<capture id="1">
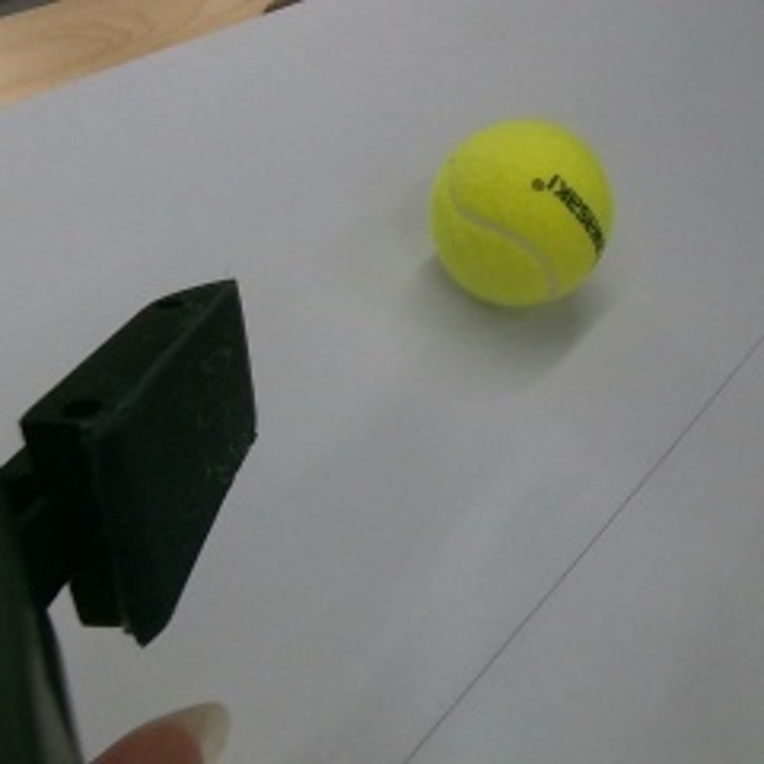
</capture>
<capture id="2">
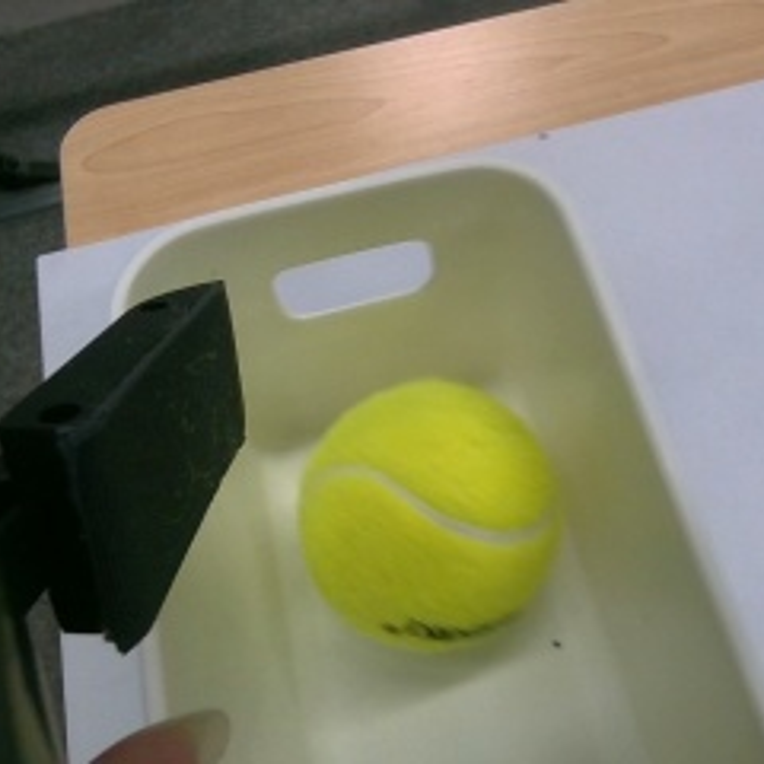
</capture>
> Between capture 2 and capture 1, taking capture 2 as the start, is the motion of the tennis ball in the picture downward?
No.
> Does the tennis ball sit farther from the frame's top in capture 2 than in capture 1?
Yes.
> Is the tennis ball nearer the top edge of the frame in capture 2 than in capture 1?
No.
